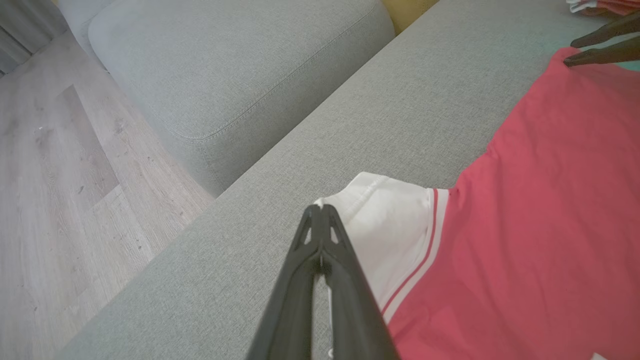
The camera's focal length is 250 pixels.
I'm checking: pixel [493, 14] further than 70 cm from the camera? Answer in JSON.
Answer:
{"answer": false}
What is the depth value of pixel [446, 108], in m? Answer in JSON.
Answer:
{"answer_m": 0.272}
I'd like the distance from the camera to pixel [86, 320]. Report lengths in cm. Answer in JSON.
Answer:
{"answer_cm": 66.3}
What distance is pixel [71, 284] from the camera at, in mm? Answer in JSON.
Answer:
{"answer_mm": 735}
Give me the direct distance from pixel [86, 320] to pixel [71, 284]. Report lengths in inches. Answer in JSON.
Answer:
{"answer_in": 6.2}
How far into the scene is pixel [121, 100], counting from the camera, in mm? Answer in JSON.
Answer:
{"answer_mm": 1231}
